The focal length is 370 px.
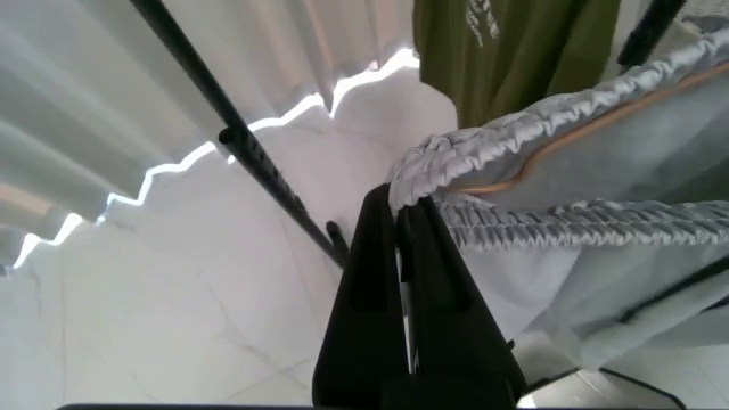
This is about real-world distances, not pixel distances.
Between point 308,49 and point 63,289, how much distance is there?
1.189 meters

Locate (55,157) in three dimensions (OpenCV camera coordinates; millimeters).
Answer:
(-942, -152, 1116)

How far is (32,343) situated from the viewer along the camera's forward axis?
1215 millimetres

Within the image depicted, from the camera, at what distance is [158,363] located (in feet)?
3.643

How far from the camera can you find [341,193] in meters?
1.246

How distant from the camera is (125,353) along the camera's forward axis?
1144mm

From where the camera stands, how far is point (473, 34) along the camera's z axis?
0.451 meters

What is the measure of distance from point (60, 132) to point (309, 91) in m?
0.775

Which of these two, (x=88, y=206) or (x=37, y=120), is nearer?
(x=37, y=120)

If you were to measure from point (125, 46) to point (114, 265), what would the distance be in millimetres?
756

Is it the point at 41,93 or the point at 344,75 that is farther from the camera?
the point at 344,75

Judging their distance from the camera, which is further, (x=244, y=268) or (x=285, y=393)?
(x=244, y=268)

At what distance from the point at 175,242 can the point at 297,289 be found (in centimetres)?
49.3

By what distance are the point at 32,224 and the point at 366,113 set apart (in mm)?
1255

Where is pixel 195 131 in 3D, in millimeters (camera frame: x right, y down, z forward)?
(-595, -269, 1306)

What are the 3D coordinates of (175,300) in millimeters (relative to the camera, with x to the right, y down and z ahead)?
(-605, 301, 1189)

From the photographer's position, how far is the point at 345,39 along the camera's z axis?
4.116 feet

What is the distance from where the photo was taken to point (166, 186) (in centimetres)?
138.4

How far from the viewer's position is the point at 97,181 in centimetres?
124.8

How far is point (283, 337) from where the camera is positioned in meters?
1.078

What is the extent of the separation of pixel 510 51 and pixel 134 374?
4.267 feet
